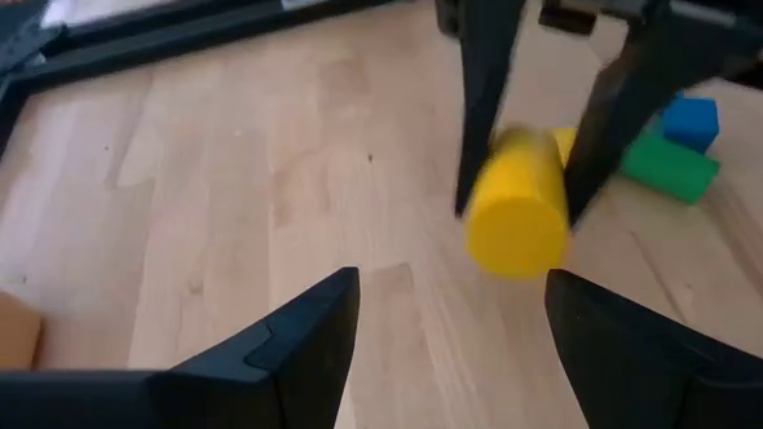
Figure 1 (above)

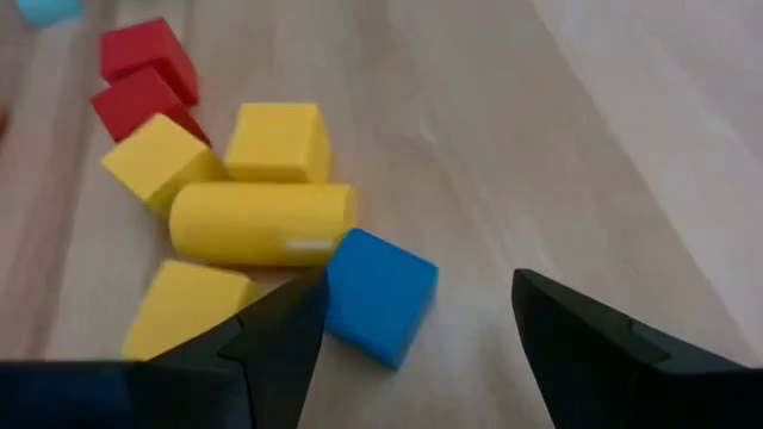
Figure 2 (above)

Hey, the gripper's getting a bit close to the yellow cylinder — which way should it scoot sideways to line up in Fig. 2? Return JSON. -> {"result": "left"}
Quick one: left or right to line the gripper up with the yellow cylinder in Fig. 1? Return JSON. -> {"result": "right"}
